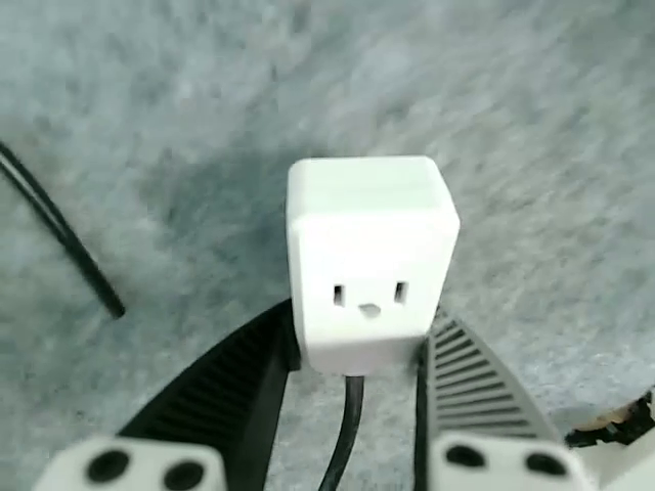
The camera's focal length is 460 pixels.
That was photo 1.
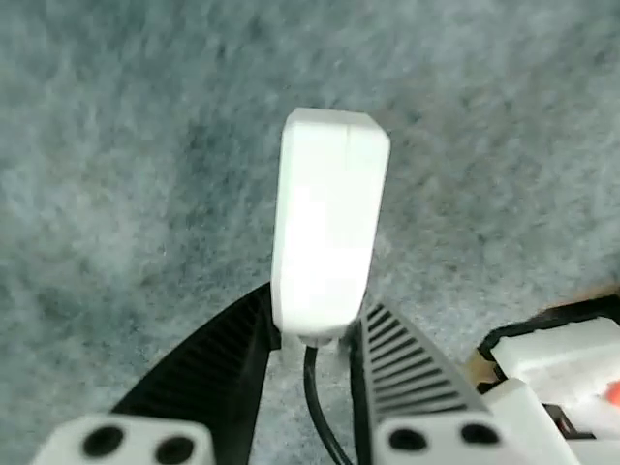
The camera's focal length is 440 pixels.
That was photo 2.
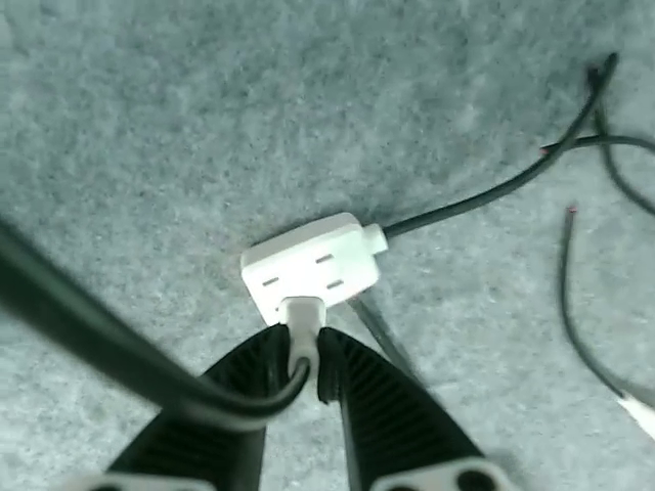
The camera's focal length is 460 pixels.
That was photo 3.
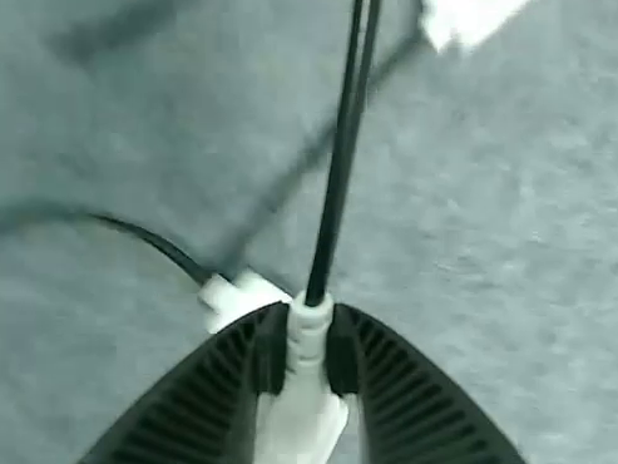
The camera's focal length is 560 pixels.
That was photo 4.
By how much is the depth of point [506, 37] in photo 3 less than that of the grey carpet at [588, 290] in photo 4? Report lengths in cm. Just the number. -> 4.3
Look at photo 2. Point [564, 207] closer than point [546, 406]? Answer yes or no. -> yes
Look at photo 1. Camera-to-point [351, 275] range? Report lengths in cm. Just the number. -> 9.5
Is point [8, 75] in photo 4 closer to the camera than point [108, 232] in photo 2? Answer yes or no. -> no
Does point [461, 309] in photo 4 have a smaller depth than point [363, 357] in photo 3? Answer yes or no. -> no
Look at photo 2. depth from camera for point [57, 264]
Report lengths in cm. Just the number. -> 13.5
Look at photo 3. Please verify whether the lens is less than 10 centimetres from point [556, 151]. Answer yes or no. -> no
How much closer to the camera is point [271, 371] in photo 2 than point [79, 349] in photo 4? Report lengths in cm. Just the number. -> 5.9
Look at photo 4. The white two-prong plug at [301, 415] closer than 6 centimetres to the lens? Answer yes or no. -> no
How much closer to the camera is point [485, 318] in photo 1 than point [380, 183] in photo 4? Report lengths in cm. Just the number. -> 6.6
